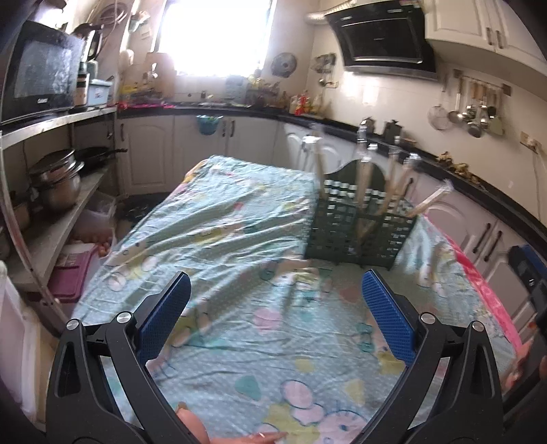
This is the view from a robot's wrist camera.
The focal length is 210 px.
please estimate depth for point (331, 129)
111.4 cm.

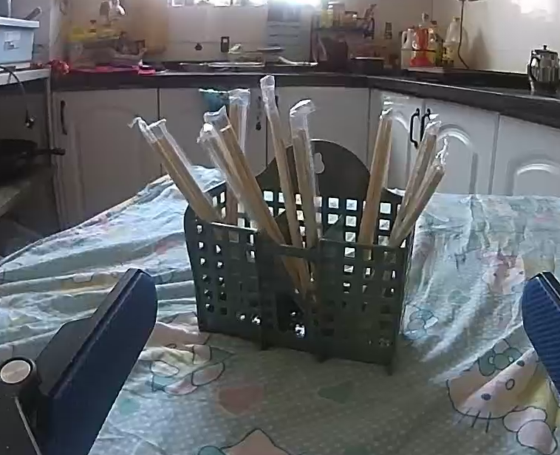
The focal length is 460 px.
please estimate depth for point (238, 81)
159.5 cm.

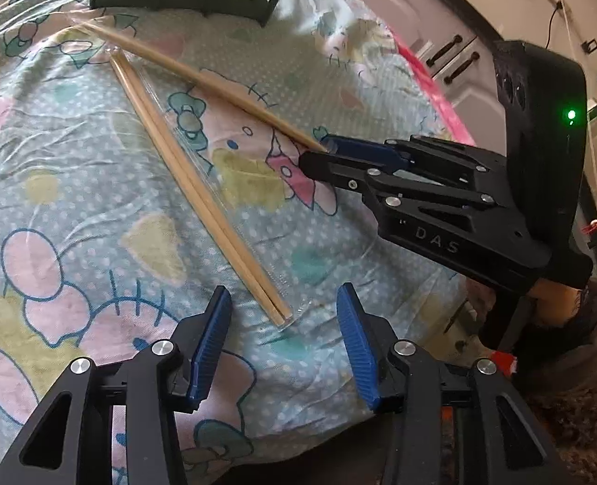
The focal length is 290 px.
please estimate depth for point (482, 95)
53.8 cm.

